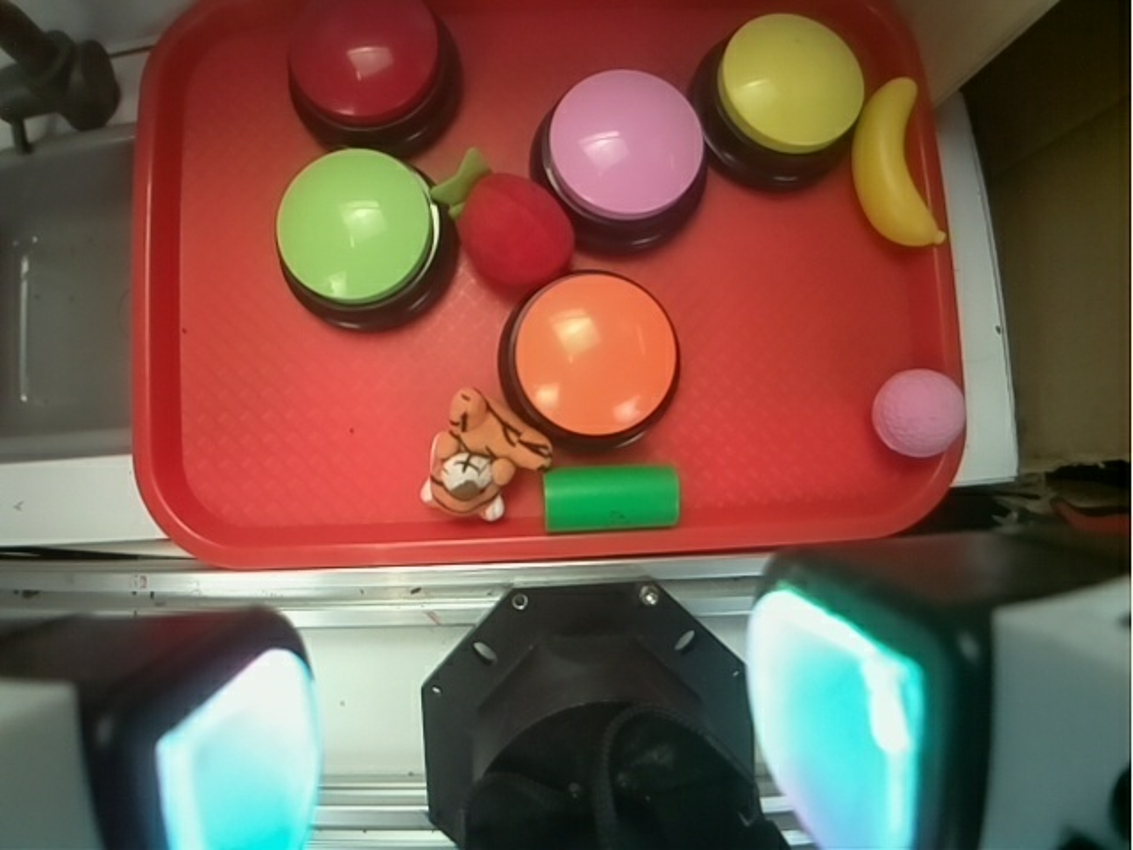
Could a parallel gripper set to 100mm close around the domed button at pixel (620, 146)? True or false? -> true
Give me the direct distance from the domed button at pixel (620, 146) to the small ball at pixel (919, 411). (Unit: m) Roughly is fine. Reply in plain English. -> Going straight from the domed button at pixel (620, 146) to the small ball at pixel (919, 411) covers 0.19m.
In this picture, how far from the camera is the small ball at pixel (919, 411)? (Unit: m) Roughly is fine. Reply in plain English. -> From where the picture was taken, the small ball at pixel (919, 411) is about 0.27m away.
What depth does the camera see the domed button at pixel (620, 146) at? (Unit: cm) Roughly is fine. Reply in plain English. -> Relative to the camera, the domed button at pixel (620, 146) sits at a depth of 27cm.
